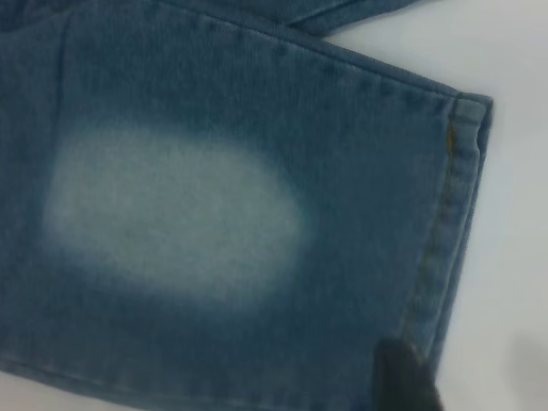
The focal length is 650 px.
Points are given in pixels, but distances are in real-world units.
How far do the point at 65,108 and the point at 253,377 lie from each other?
19.9 cm

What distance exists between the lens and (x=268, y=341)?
35.0cm

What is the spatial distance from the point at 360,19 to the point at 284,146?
8.4 centimetres

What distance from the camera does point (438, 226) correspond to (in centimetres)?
33.3

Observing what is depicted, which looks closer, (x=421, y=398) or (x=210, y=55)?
(x=421, y=398)

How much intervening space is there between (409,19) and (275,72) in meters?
0.080

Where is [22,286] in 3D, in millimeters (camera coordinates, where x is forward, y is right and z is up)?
(400, -154, -50)

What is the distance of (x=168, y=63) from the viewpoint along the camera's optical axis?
0.388 metres

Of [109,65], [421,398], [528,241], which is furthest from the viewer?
[109,65]

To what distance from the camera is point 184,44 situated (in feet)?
1.271

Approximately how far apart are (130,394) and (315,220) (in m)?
0.145

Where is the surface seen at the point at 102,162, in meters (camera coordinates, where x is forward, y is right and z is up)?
(0.392, -0.103, 0.026)

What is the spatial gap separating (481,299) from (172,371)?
17.1cm

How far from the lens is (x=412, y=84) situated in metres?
0.348

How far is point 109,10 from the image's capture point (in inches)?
16.03

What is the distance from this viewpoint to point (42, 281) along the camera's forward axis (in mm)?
396

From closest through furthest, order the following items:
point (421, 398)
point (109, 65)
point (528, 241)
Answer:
1. point (421, 398)
2. point (528, 241)
3. point (109, 65)

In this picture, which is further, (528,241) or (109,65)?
(109,65)

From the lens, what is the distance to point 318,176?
35.6 centimetres

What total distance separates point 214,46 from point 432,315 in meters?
0.196

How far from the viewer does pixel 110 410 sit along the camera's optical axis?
0.383 m

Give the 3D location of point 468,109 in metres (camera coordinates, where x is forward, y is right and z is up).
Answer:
(0.334, 0.099, 0.049)

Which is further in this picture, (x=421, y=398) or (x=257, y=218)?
(x=257, y=218)
